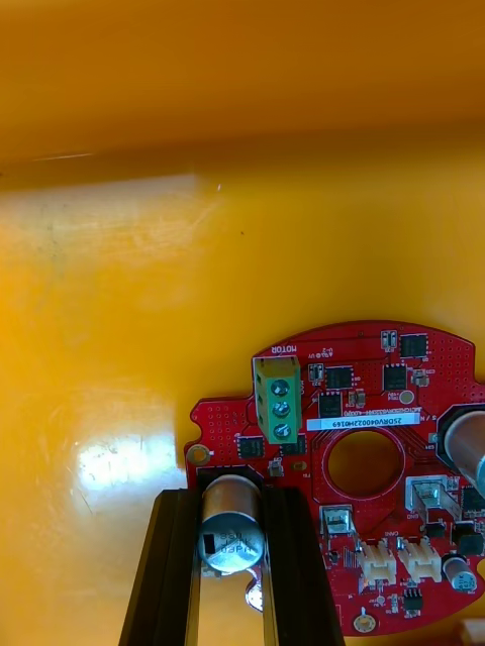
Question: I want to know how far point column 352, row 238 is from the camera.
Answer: Roughly 93 mm from the viewpoint.

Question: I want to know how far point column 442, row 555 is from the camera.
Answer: Roughly 116 mm from the viewpoint.

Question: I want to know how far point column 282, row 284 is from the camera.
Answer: Roughly 97 mm from the viewpoint.

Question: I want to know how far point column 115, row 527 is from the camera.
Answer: Roughly 122 mm from the viewpoint.

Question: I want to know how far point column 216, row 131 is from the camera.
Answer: Roughly 86 mm from the viewpoint.

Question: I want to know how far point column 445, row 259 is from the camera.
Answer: Roughly 95 mm from the viewpoint.

